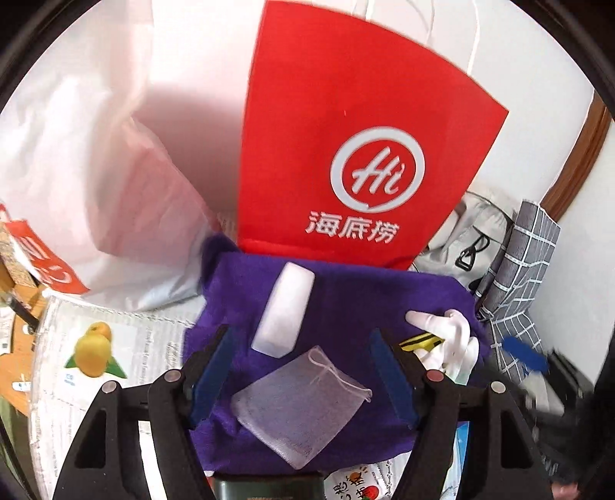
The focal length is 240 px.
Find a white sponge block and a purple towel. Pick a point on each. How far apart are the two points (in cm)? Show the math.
White sponge block: at (283, 310), depth ≈ 19.6 cm
Purple towel: at (345, 300), depth ≈ 27.5 cm
Difference in the image plane ≈ 6.6 cm
Depth difference = 27.5 − 19.6 = 7.9 cm
Total distance = √(difference in the image plane² + depth difference²) = √(6.6² + 7.9²) = 10.3 cm
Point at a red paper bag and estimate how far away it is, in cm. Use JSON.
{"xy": [345, 115], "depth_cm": 13.9}
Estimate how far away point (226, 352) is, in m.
0.100
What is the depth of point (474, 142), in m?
0.151
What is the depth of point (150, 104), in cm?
18.3
